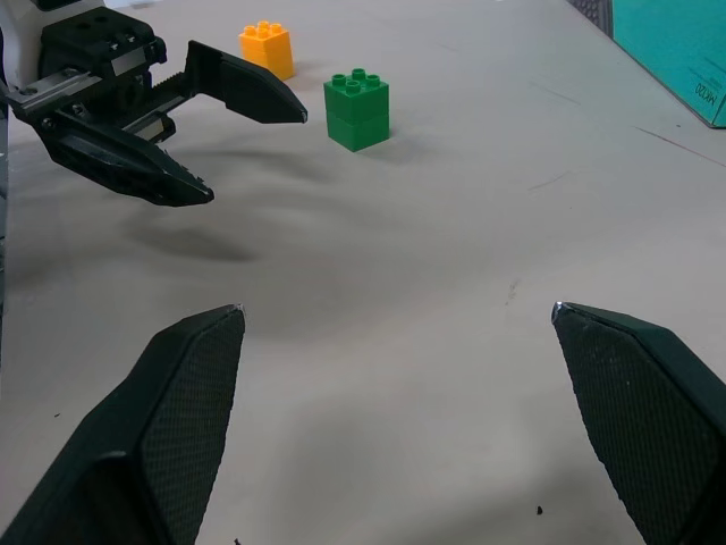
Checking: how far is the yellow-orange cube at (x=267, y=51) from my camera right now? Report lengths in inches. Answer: 13.9 in
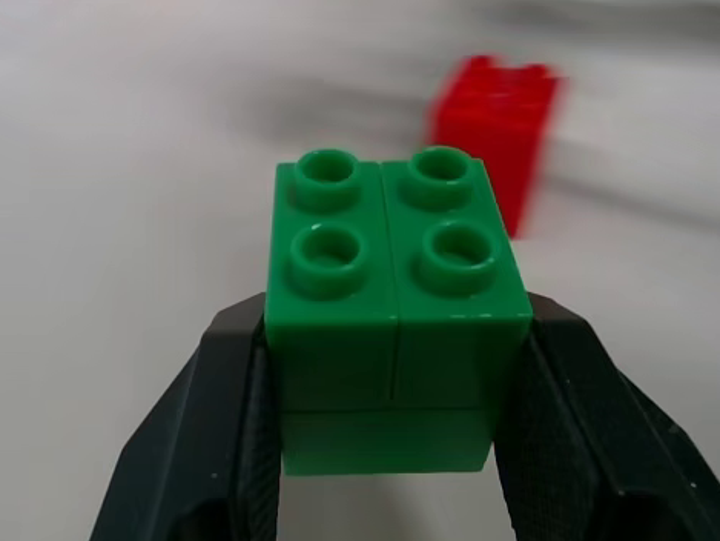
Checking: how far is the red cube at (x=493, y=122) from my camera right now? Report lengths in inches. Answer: 6.5 in
